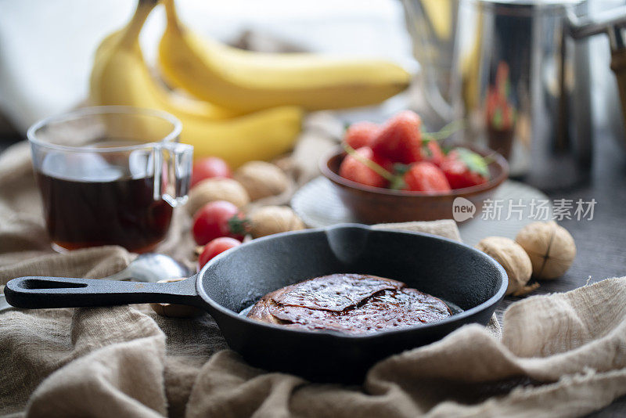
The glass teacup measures 96 mm across.
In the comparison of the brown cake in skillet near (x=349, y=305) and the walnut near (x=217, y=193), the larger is the brown cake in skillet.
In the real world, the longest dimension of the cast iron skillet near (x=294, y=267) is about 257 mm.
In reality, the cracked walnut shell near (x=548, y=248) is 35 mm wide.
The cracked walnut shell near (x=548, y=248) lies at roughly 573 mm from the camera.
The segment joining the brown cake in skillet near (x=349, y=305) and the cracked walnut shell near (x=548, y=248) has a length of 145 mm.
